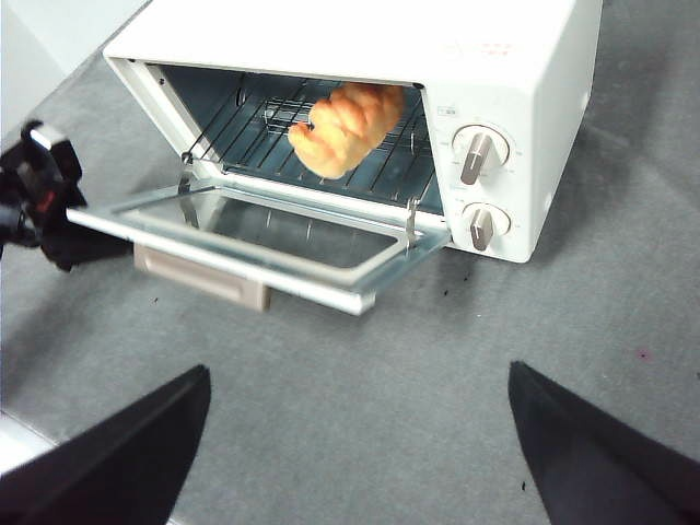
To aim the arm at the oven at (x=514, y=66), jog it 3.4 inches right and 2.9 inches up.
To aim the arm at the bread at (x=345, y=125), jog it 0.4 inches left and 1.3 inches up.
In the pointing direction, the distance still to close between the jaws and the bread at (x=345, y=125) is 11.2 inches.
